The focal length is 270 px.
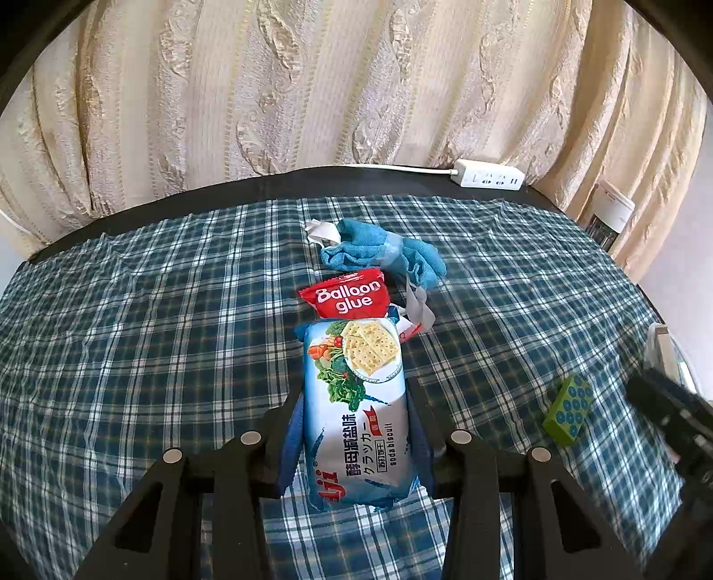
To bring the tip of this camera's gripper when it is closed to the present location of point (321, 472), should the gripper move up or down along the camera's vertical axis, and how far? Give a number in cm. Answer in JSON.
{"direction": "down", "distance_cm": 2.3}

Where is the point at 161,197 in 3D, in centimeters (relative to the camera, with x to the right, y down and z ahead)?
(-30.4, -17.8, 31.4)

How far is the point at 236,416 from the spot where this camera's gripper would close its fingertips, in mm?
84

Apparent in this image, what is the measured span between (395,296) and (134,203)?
1.391ft

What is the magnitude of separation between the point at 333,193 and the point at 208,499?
35.4 cm

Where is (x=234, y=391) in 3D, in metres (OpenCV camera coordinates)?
(-0.081, 0.050, 0.161)

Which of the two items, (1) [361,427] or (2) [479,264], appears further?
(2) [479,264]

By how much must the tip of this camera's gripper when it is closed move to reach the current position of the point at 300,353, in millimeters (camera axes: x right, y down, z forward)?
(-40, -8, 54)

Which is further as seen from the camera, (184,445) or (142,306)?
(142,306)

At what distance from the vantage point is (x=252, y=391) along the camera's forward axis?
163 millimetres

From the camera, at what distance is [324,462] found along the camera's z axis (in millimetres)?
90

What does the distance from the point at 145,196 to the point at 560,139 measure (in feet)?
2.63

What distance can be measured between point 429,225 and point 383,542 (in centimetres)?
31.7

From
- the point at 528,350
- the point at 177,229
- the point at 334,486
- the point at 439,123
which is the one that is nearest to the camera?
the point at 334,486

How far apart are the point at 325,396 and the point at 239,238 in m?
0.23

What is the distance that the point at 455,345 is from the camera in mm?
203

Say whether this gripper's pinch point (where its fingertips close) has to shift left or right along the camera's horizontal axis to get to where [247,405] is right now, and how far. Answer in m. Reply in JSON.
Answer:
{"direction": "left", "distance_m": 0.070}

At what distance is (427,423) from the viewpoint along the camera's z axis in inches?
3.30

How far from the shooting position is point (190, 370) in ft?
0.54

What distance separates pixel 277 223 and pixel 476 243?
0.23m

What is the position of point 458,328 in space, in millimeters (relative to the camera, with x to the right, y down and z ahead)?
(81, 12, 214)

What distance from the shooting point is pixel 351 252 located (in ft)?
0.69

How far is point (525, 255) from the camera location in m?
0.30

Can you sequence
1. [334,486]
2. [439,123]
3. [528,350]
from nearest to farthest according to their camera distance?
[334,486] < [528,350] < [439,123]

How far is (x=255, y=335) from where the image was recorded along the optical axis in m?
0.19

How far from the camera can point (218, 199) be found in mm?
317

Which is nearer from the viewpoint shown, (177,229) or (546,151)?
(177,229)
